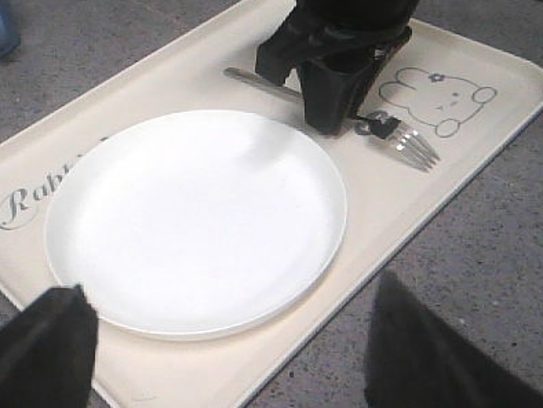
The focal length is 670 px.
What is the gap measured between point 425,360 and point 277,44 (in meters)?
0.307

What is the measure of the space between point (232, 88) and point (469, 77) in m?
0.178

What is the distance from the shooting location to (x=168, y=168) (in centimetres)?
45.8

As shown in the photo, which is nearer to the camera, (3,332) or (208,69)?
(3,332)

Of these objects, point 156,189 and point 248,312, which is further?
point 156,189

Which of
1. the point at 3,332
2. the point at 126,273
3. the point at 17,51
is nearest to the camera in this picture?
the point at 3,332

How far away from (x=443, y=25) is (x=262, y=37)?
150mm

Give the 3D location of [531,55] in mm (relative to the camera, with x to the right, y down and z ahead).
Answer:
(199, -114, 531)

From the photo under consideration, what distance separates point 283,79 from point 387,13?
0.071m

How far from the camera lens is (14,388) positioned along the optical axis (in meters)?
0.088

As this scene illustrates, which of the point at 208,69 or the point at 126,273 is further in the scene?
the point at 208,69

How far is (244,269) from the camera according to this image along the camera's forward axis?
0.395 m

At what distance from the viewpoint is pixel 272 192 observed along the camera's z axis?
1.437ft

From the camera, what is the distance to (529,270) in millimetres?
394

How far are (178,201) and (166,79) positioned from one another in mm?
142

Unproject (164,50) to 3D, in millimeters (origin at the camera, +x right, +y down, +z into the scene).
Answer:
(-88, -126, 547)

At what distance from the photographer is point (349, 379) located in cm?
35.2

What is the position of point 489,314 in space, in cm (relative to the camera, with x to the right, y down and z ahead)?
(11.7, 5.9, 37.5)

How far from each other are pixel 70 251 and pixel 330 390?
0.578 ft

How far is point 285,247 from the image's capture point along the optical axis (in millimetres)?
404

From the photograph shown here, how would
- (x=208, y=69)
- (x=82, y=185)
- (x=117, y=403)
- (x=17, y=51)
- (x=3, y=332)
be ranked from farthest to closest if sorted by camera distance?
(x=17, y=51) → (x=208, y=69) → (x=82, y=185) → (x=117, y=403) → (x=3, y=332)

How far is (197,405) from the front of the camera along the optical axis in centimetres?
34.2

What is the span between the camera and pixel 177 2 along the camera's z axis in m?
0.623
